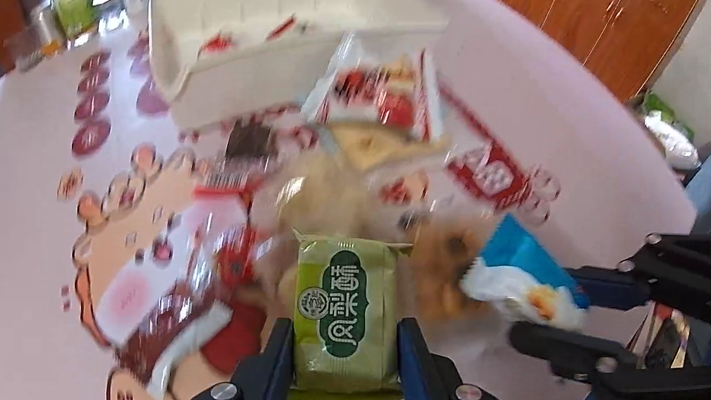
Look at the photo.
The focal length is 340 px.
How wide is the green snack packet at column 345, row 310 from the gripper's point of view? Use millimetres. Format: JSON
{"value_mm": 36}
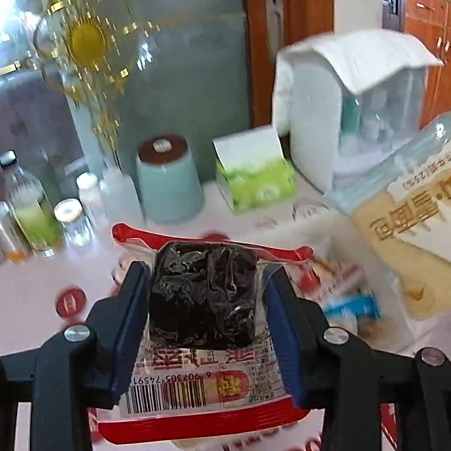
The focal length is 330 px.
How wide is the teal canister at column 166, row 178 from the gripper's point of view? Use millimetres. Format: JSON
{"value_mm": 105}
